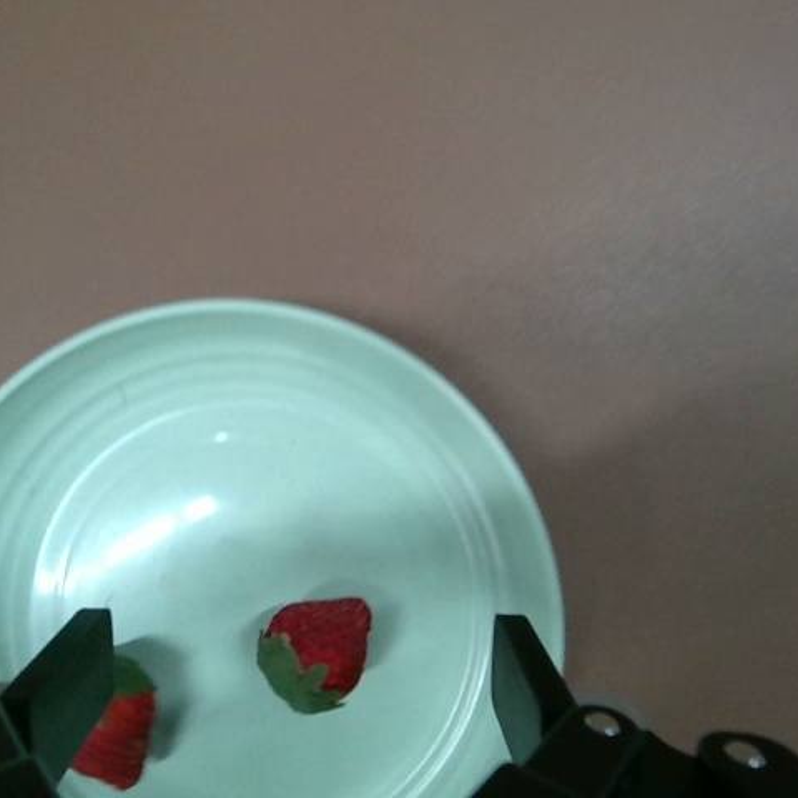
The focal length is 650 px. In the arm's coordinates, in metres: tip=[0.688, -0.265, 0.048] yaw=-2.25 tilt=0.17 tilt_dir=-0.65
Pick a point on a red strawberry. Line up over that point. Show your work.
Red strawberry: pixel (315, 640)
Going straight down, the gripper lands at: (309, 627)
Gap right in the picture ≈ 0.002 m
Gap up in the picture ≈ -0.004 m
Picture right, in the arm's axes = (cos(yaw), sin(yaw)) = (cos(-2.25), sin(-2.25)) = (-0.628, -0.778)
Picture up, in the arm's axes = (-sin(yaw), cos(yaw)) = (0.778, -0.628)
Move = gap right × picture right + gap up × picture up = 0.002 × (-0.628, -0.778) + (-0.004) × (0.778, -0.628) = (-0.004, 0.001) m
Goal = tip + move = (0.688, -0.265) + (-0.004, 0.001) = (0.684, -0.264) m
Length of the move = √((-0.004)² + 0.001²) = 0.004 m
Lined up to begin with (within 0.02 m)? 0.004 < 0.02, so yes
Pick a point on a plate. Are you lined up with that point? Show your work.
Plate: pixel (203, 464)
Going straight down, the gripper lands at: (309, 627)
Gap right in the picture ≈ -0.036 m
Gap up in the picture ≈ 0.047 m
Picture right, in the arm's axes = (cos(yaw), sin(yaw)) = (cos(-2.25), sin(-2.25)) = (-0.628, -0.778)
Picture up, in the arm's axes = (-sin(yaw), cos(yaw)) = (0.778, -0.628)
Move = gap right × picture right + gap up × picture up = -0.036 × (-0.628, -0.778) + 0.047 × (0.778, -0.628) = (0.059, -0.002) m
Goal = tip + move = (0.688, -0.265) + (0.059, -0.002) = (0.747, -0.267) m
Length of the move = √(0.059² + (-0.002)²) = 0.059 m
Lined up (within 0.02 m)? 0.059 ≥ 0.02, so no
